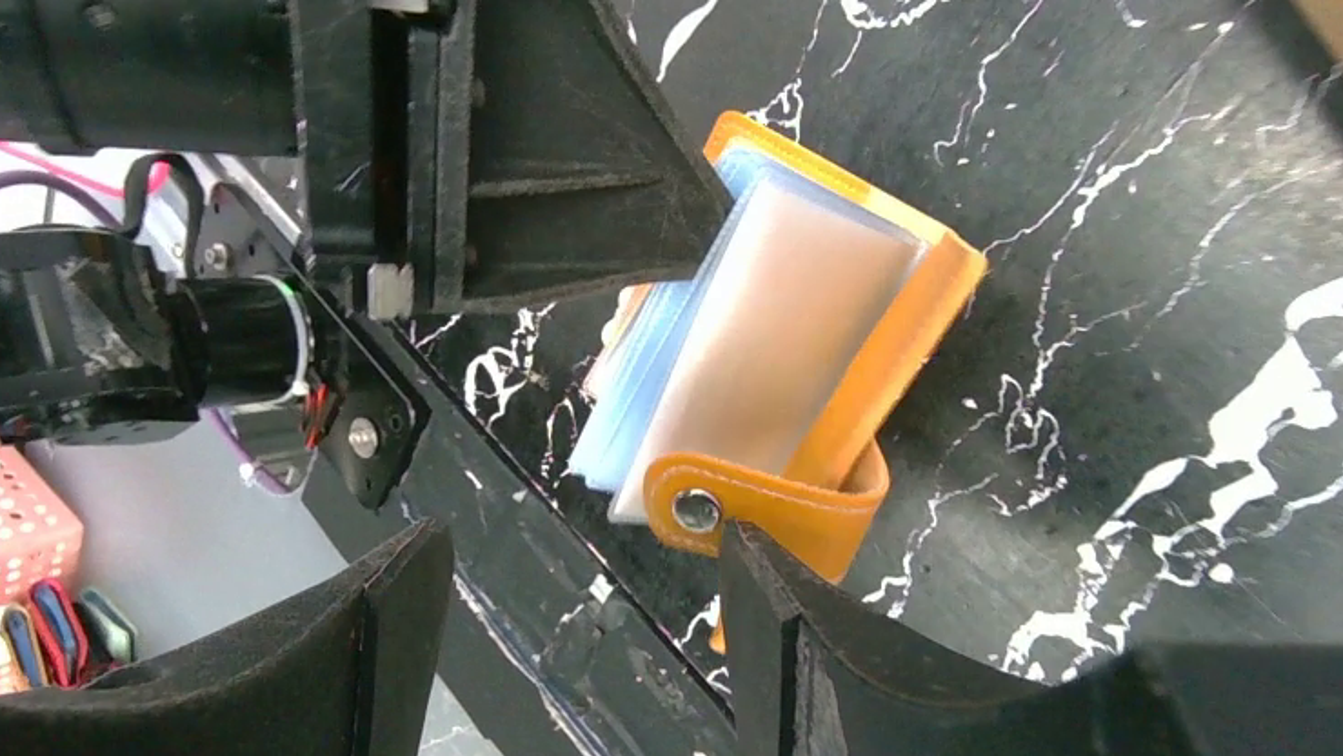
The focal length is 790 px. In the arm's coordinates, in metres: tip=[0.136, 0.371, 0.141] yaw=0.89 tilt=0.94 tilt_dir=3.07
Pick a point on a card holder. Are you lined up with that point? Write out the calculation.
Card holder: at (809, 504)
Spot straight below the gripper: (687, 502)
Offset right in the picture ~ 0.020 m
Offset up in the picture ~ -0.001 m
Picture right, in the arm's axes = (cos(yaw), sin(yaw)) = (cos(0.89), sin(0.89)) = (0.629, 0.777)
Picture up, in the arm's axes = (-sin(yaw), cos(yaw)) = (-0.777, 0.629)
Move = offset right * picture right + offset up * picture up = 0.020 * (0.629, 0.777) + (-0.001) * (-0.777, 0.629) = (0.013, 0.015) m
New position = tip + move = (0.136, 0.371) + (0.013, 0.015) = (0.149, 0.386) m
Distance to move = sqrt(0.013**2 + 0.015**2) = 0.01985 m
Lined up (within 0.02 m)? 0.01985 < 0.02, so yes
